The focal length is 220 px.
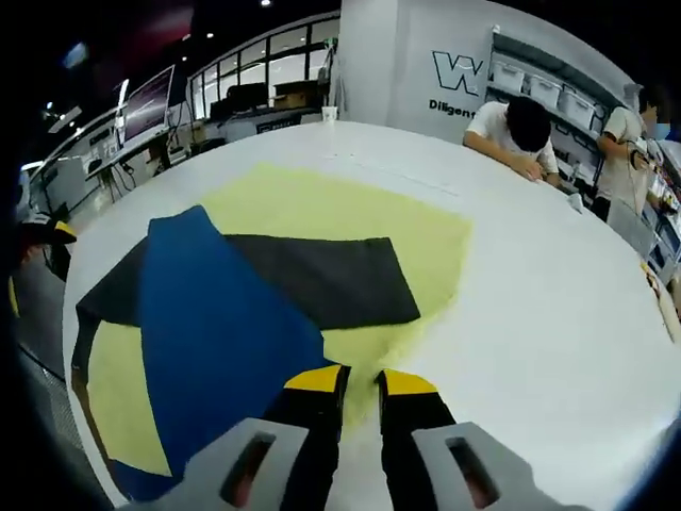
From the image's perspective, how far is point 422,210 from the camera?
0.895ft

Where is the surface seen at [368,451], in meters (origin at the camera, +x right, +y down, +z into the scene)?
(0.009, 0.098, 0.087)

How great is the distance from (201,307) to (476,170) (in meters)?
0.615

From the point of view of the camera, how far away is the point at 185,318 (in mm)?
131

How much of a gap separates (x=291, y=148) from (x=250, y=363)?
1.690ft

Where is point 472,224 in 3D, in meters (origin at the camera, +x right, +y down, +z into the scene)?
(0.159, -0.054, 0.262)

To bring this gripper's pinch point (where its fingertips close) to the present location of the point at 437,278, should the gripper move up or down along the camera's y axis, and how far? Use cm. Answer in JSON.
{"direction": "up", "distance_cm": 4.4}

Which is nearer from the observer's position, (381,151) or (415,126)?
(381,151)

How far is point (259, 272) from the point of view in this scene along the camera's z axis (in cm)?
17.5

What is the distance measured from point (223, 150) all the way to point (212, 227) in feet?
1.600

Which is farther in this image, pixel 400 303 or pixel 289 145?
pixel 289 145

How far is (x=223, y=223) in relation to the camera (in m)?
0.229

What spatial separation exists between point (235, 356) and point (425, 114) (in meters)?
2.625

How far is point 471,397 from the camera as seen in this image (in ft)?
0.357

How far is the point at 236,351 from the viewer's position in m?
0.120

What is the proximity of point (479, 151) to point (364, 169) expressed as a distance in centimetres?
65.4

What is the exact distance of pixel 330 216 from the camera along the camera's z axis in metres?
0.245

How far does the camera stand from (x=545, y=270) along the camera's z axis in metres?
0.204

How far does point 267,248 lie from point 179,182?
0.369 meters

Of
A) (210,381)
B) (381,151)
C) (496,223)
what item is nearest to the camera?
(210,381)

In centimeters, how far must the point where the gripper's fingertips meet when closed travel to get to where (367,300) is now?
4.5

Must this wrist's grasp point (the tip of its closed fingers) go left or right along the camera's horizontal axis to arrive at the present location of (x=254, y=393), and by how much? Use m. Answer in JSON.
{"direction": "left", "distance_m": 0.066}

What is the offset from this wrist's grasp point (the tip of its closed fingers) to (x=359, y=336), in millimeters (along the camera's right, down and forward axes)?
(-7, -9, 13)

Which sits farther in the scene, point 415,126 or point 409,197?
point 415,126

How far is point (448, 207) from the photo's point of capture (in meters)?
0.290

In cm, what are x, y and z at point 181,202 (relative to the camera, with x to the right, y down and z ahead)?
(-27.7, -10.1, 27.6)

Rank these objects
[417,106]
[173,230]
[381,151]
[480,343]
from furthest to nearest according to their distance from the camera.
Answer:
[417,106] → [381,151] → [173,230] → [480,343]
